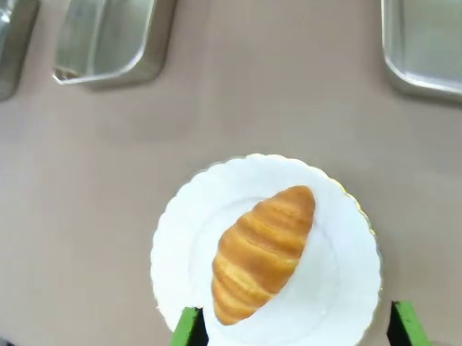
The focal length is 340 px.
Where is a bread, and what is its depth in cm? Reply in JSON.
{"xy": [262, 254], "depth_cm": 26.5}
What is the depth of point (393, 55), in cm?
27.6
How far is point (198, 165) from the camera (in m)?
0.317
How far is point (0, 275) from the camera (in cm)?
39.0
